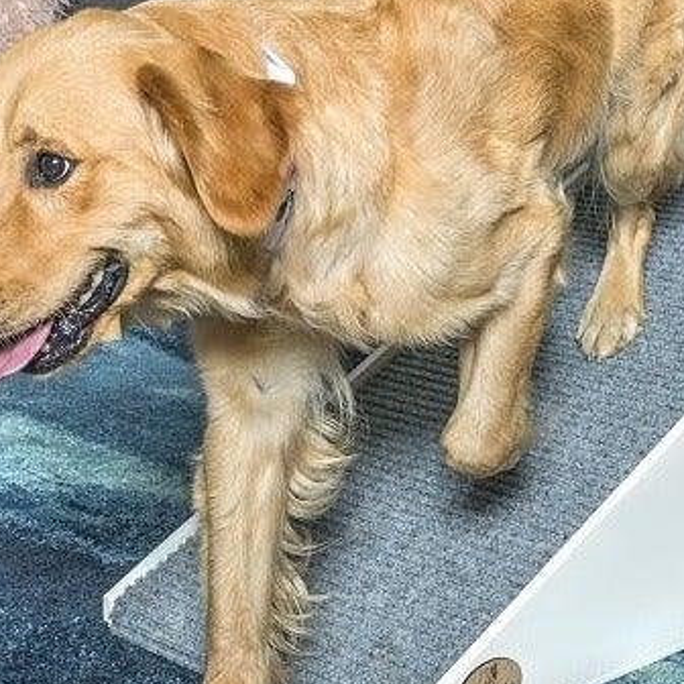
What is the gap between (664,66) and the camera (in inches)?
89.2

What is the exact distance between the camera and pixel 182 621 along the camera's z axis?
6.89 feet

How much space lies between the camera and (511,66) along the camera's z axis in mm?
1831

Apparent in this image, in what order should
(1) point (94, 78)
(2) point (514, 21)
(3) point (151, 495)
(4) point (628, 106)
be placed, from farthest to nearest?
(3) point (151, 495), (4) point (628, 106), (2) point (514, 21), (1) point (94, 78)

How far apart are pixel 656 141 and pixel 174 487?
937 mm

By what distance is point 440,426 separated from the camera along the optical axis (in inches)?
86.5

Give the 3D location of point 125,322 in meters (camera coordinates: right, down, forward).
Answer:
(-0.21, -0.02, 1.69)

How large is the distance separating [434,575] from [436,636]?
0.10m

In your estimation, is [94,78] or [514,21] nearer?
[94,78]

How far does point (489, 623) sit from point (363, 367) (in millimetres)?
559

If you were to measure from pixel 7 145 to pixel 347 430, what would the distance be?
591 millimetres

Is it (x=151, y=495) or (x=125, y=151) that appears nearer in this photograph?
(x=125, y=151)

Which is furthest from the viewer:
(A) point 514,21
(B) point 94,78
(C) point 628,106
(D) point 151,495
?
(D) point 151,495

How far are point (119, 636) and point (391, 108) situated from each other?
0.80 m

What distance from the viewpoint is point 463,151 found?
5.71 feet

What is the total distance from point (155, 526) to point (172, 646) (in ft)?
1.57

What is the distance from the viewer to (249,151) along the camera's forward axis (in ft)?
5.08

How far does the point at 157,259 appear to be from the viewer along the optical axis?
1624 millimetres

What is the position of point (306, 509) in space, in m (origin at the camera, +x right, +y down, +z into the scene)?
(-0.04, 0.18, 1.95)

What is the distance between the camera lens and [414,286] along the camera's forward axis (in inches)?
67.6

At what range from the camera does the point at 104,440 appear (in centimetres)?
298

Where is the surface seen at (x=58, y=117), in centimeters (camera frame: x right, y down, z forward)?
(-25, -20, 156)
